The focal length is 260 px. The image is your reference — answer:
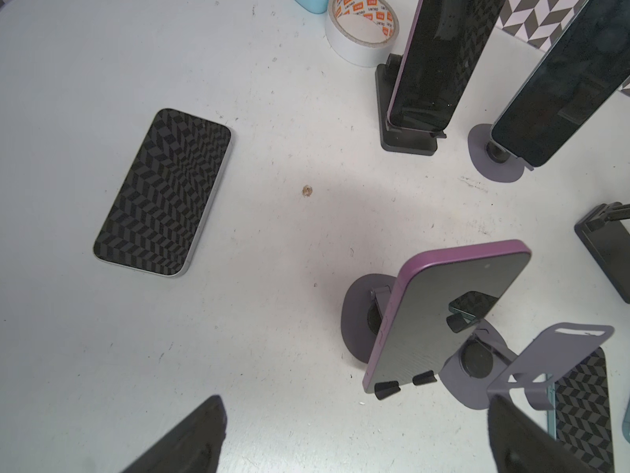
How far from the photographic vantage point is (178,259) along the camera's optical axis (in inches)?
9.69

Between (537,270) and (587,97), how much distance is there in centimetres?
17.4

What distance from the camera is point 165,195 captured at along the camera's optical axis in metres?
0.26

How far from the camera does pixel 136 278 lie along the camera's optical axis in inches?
9.68

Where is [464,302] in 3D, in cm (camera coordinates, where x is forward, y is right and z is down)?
(13.4, 8.3, 3.4)

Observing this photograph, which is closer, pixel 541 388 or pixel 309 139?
pixel 541 388

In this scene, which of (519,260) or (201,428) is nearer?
(201,428)

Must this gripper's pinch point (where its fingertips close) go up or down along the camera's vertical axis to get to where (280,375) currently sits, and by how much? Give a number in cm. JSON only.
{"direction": "down", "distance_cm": 5.6}

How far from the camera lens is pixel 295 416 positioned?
0.22 metres

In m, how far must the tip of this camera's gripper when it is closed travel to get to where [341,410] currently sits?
0.16

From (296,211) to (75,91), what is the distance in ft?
0.77

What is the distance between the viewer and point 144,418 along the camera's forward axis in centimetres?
21.2

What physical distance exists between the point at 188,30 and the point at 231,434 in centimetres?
39.5

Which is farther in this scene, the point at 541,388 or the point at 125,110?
the point at 125,110

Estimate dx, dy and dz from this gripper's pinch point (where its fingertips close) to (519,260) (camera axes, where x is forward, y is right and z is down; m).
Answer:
(0.028, 0.088, -0.047)

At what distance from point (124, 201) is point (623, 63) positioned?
1.495ft

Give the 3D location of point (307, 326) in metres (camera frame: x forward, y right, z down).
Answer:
(0.243, -0.005, 0.079)

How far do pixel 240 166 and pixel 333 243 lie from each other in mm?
121

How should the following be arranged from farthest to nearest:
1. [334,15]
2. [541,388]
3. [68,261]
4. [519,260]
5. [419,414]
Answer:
[334,15]
[68,261]
[419,414]
[541,388]
[519,260]

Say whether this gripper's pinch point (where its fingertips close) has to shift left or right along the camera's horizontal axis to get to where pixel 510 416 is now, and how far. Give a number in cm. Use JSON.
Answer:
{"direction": "right", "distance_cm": 4.4}

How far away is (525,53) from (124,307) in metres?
0.62

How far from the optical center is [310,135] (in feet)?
1.03

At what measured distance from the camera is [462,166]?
12.72 inches

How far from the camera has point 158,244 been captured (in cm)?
24.9

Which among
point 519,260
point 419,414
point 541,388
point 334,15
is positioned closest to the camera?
point 519,260

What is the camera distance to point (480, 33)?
8.97 inches

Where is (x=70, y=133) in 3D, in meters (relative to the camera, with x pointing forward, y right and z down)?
(0.285, -0.220, -0.086)
